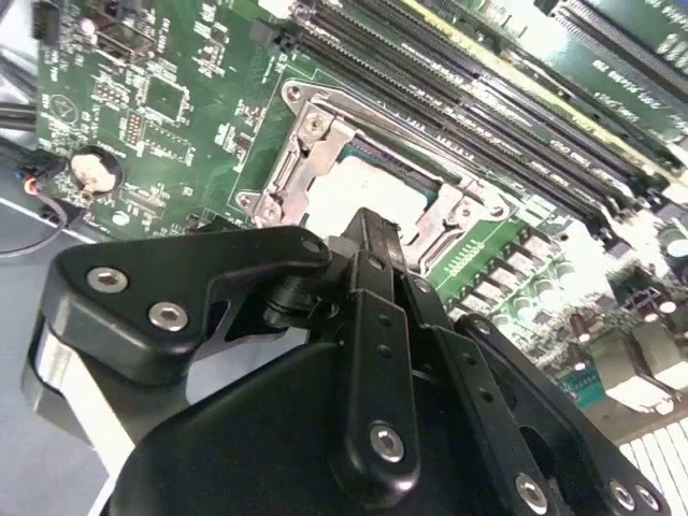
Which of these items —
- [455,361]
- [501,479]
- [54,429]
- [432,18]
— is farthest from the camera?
[54,429]

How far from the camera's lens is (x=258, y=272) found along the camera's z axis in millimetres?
95

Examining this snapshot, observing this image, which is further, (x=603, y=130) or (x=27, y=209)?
(x=27, y=209)

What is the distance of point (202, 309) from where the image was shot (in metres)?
0.076

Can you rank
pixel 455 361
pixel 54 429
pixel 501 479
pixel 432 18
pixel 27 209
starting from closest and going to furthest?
pixel 501 479, pixel 455 361, pixel 432 18, pixel 54 429, pixel 27 209

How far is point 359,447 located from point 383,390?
0.044 ft

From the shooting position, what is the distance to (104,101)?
0.577 feet

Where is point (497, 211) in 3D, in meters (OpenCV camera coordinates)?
(0.065, -0.019, 0.178)

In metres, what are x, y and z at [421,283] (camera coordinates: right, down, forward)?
(0.024, 0.008, 0.128)

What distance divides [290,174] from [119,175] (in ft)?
0.276

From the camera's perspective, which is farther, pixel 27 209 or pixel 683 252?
pixel 27 209

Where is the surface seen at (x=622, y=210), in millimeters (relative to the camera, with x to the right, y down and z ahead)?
(104, -17, 156)

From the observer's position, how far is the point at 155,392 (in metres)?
0.070

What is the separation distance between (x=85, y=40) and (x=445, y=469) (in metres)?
0.189

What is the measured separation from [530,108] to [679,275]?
0.104 m

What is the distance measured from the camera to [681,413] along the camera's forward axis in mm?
188

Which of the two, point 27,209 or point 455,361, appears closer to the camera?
point 455,361

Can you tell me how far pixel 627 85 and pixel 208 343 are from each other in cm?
15.4

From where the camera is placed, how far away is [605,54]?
0.436 ft

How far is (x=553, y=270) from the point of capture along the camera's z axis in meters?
0.193

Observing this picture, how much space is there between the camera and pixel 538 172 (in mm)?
165

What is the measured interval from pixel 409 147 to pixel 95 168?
0.140 m

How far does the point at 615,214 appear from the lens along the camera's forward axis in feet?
0.521
